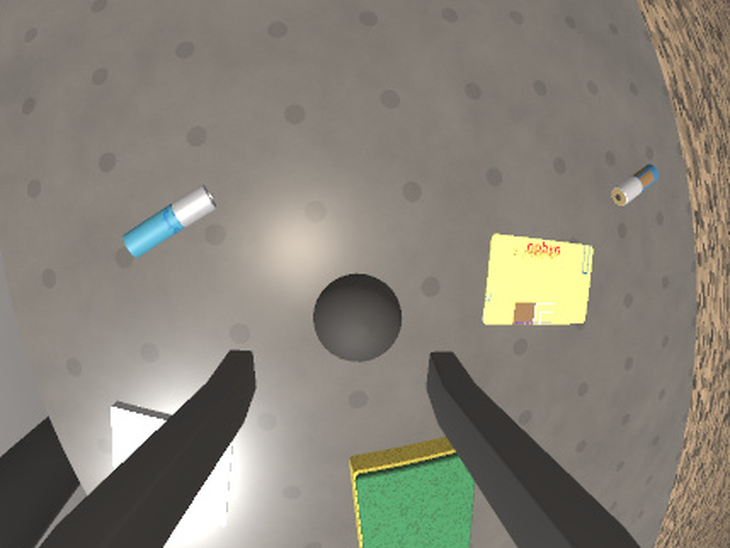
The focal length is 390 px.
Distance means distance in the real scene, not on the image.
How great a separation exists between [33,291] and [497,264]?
27.9cm

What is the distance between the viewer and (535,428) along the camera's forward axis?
244 mm

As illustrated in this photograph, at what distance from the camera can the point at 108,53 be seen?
0.164 m

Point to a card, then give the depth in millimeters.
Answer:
(536,281), 230 millimeters

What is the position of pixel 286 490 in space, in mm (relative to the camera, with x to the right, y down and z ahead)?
(-47, 135, 212)

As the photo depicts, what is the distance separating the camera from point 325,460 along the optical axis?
8.45 inches

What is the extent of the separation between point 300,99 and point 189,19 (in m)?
0.085

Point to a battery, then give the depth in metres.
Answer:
[169,220], 0.171 metres

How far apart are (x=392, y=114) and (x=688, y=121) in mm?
1587

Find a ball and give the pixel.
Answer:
[358, 317]

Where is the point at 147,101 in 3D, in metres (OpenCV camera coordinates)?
(-0.118, -0.094, 0.174)

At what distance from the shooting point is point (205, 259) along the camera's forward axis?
19.0cm

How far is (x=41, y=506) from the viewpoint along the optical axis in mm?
237

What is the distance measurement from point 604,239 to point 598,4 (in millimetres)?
198

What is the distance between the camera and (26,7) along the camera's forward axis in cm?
14.3

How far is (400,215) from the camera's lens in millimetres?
209

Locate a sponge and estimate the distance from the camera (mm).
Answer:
(412, 513), 201 mm

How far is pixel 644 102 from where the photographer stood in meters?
0.242
